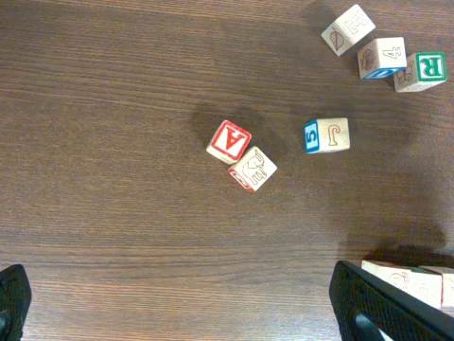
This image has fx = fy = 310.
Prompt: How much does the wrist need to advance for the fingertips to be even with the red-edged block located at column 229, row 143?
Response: Measured along the approach axis, the fingertips are short of the red-edged block located at column 229, row 143 by 197 mm.

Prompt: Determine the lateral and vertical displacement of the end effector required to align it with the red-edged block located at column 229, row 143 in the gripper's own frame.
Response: To center the red-edged block located at column 229, row 143 on the tool axis, the gripper moves 44 mm to the right and 30 mm down.

